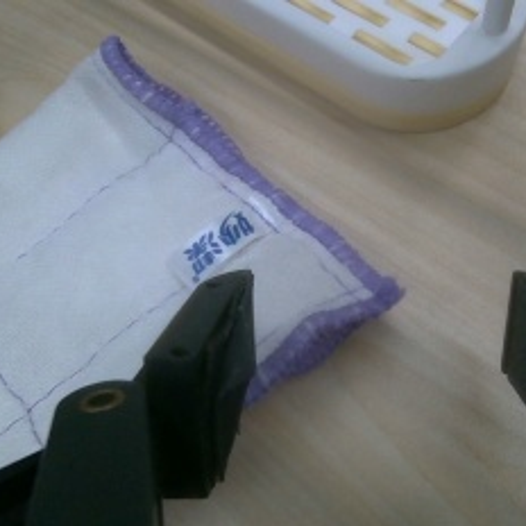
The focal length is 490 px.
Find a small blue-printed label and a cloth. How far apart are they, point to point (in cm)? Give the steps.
Small blue-printed label: pixel (227, 236), depth: about 13.5 cm
Cloth: pixel (23, 286), depth: about 14.8 cm
Offset in the image plane: about 6.6 cm
Depth offset = 14.8 - 13.5 = 1.3 cm
Distance = sqrt(offset in the image plane^2 + depth offset^2) = sqrt(6.6^2 + 1.3^2) = 6.7 cm
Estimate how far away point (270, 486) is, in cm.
12.7
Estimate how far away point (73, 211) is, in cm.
15.4
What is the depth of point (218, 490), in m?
0.13
